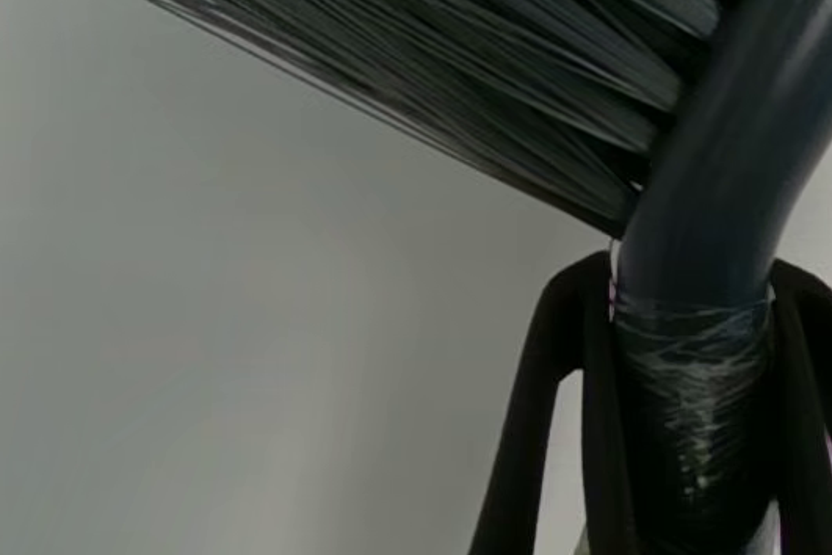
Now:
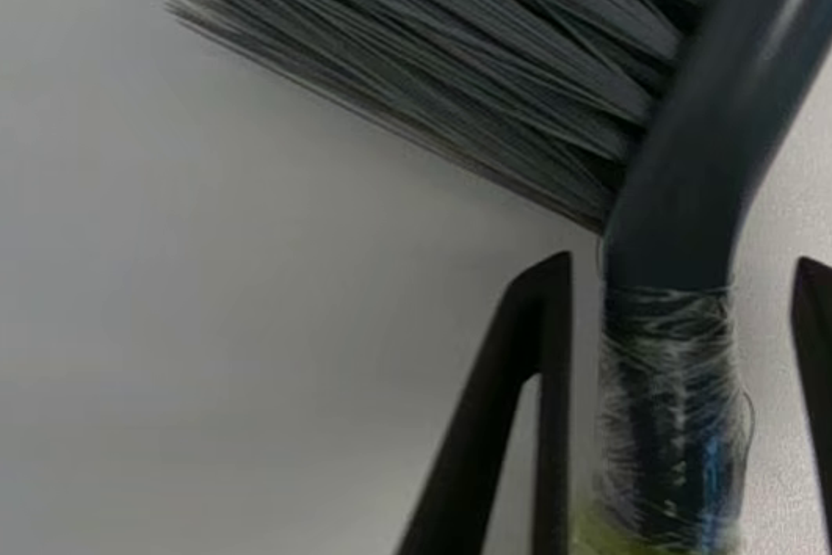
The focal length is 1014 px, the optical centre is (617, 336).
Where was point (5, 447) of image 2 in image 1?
[358, 180]
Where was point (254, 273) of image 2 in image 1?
hidden
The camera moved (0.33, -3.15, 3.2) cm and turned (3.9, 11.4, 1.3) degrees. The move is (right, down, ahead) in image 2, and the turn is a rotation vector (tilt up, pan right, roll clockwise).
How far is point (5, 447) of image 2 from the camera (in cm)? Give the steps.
Same point in image 1: (358, 180)
Lens distortion: small
With the camera's turn undone = (358, 180) rotated by (-3.9, -11.4, -1.3) degrees = (129, 250)
Parallax in y = 250 - 447 = -197 px
Pixels from centre = 250 - 336 = -86 px
Depth = (focal length * move down - pixels from centre * move ahead) / parallax = (1014 * (-3.15) - (-86) * 3.2) / (-197) = (-3194.1 - (-275.2)) / (-197) = -2918.9 / (-197) = 14.8 cm
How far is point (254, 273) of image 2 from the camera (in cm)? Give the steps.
Same point in image 1: hidden, so can't triangulate
Estimated depth ~ 14.4 cm
